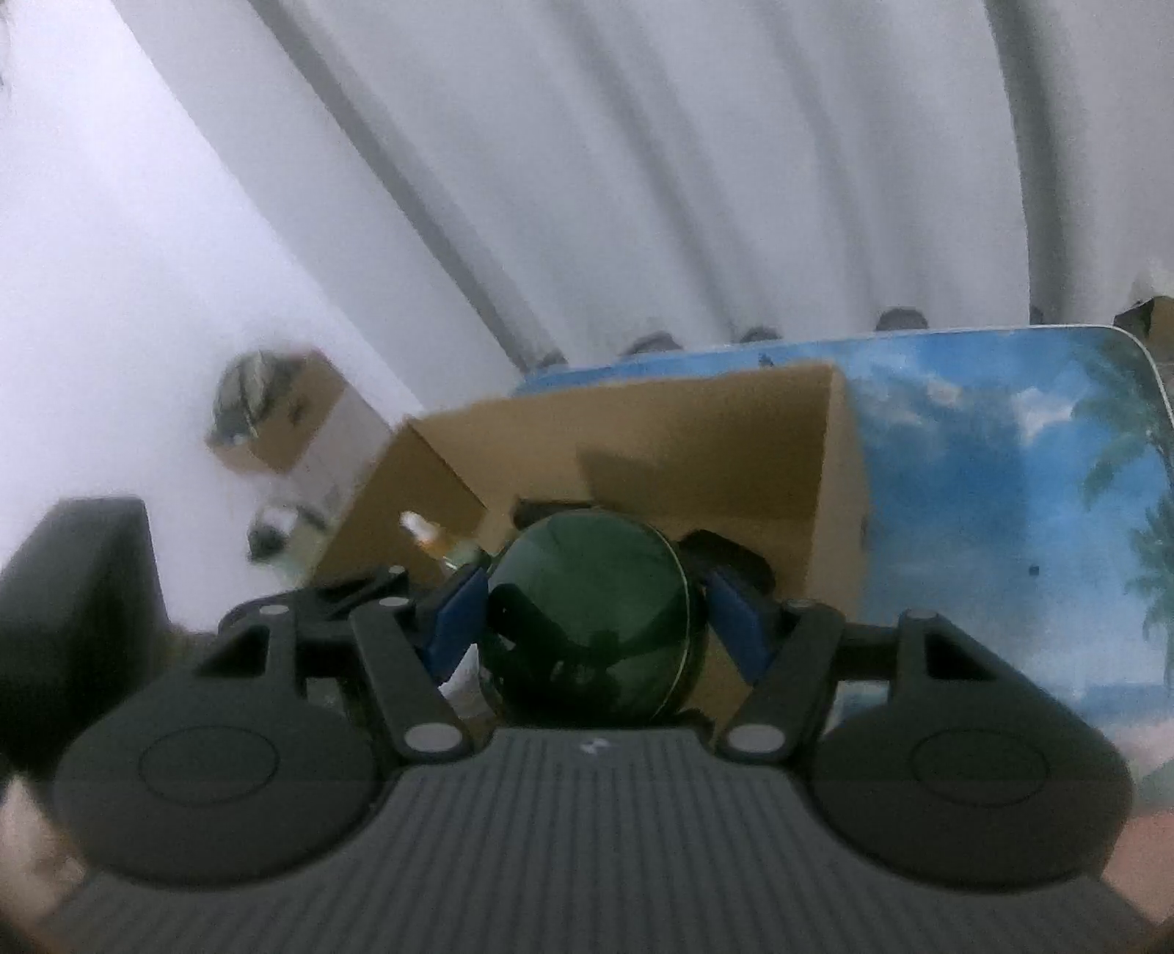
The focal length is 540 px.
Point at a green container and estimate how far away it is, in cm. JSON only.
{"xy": [596, 610], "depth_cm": 11.8}
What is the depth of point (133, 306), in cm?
111.0
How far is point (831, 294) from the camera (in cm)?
96.3
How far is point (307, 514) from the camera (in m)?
1.325
